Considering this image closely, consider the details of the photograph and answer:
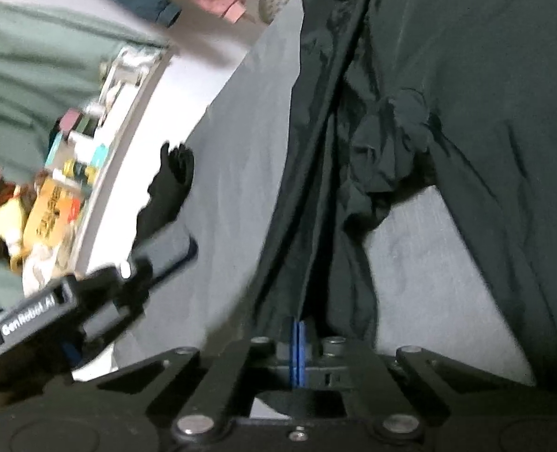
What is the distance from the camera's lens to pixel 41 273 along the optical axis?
30.12 inches

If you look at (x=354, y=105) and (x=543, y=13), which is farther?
(x=354, y=105)

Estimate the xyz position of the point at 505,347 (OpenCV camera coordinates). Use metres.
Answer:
(0.070, 0.037, 0.086)

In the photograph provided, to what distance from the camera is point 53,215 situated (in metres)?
1.006

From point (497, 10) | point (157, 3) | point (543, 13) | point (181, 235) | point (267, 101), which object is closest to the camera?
point (543, 13)

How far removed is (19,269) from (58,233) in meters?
0.243

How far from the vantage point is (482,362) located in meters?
0.091

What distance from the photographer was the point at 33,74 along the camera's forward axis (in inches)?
42.78

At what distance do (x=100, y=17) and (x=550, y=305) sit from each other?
1.498 m

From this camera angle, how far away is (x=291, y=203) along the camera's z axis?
0.221 meters

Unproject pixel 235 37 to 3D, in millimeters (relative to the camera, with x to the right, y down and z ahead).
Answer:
(-208, -881, 1449)

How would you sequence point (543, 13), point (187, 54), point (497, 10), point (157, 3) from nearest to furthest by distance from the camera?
point (543, 13) → point (497, 10) → point (157, 3) → point (187, 54)

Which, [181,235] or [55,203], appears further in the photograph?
[55,203]

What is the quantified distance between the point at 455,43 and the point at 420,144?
6.4cm

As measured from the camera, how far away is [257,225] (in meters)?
0.264

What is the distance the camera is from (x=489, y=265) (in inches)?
3.85

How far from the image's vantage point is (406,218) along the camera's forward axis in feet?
0.464

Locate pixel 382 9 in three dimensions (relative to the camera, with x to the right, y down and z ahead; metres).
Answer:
(0.068, -0.150, 0.198)

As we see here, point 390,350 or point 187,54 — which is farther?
point 187,54

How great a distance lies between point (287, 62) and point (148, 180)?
733 mm

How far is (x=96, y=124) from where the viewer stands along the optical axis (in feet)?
4.346

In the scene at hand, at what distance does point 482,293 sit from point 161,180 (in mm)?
509

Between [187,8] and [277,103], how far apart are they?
49.95 inches
